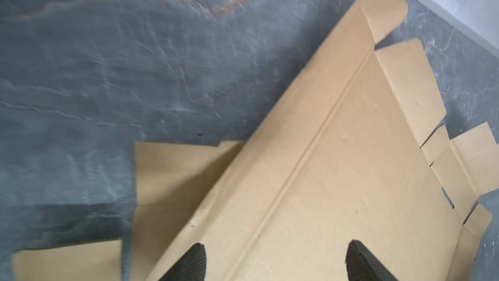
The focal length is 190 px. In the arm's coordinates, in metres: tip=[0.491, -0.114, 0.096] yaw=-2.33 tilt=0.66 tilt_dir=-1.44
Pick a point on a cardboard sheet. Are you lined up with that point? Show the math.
Cardboard sheet: pixel (68, 279)
Spot straight below the gripper: (240, 217)
Gap right in the picture: about -0.102 m
Gap up in the picture: about -0.026 m
Picture right, in the arm's axes = (cos(yaw), sin(yaw)) = (cos(-2.33), sin(-2.33)) = (-0.688, -0.725)
Picture up, in the arm's axes = (-sin(yaw), cos(yaw)) = (0.725, -0.688)
Move = gap right * picture right + gap up * picture up = -0.102 * (-0.688, -0.725) + (-0.026) * (0.725, -0.688) = (0.051, 0.092) m
New position = tip + move = (0.491, -0.114) + (0.051, 0.092) = (0.542, -0.022) m
Distance to move = sqrt(0.051^2 + 0.092^2) = 0.105 m
Lined up (within 0.02 m)? 0.105 >= 0.02, so no
